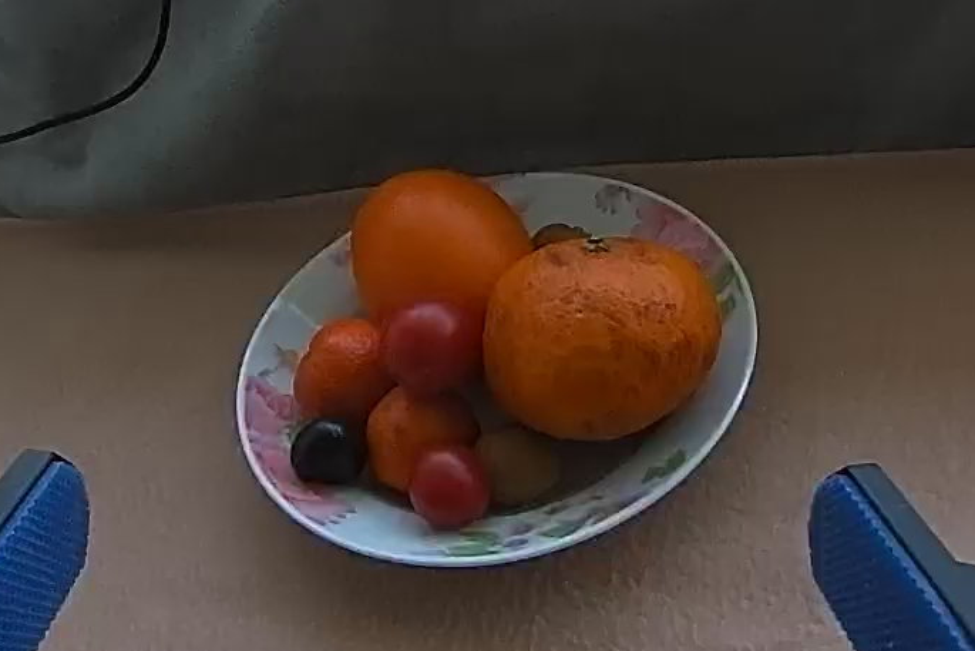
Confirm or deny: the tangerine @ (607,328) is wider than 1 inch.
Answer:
Yes.
